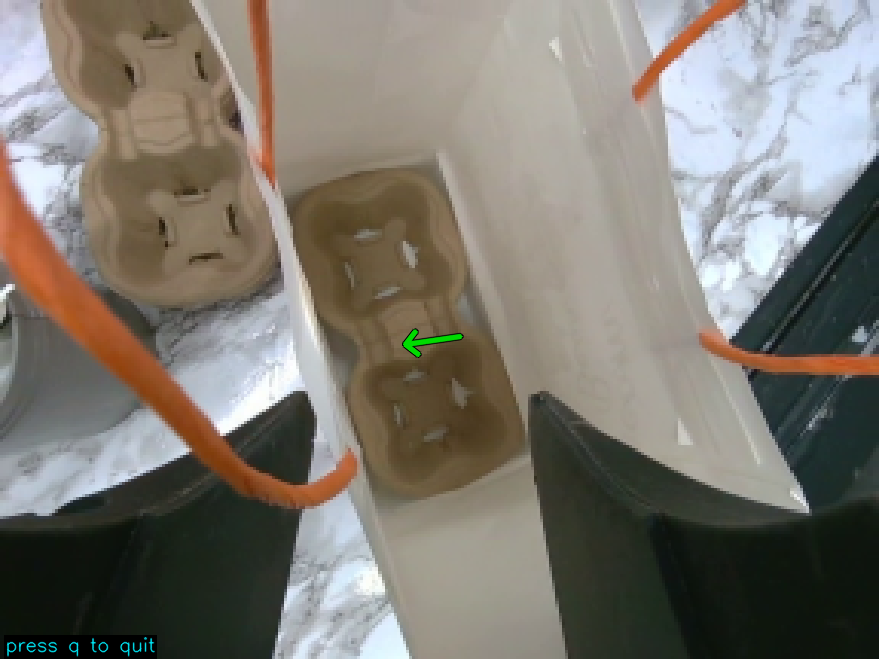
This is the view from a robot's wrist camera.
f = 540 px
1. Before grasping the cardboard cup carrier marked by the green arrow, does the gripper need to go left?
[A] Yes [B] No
A
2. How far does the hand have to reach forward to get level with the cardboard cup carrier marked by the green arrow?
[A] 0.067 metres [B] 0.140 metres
B
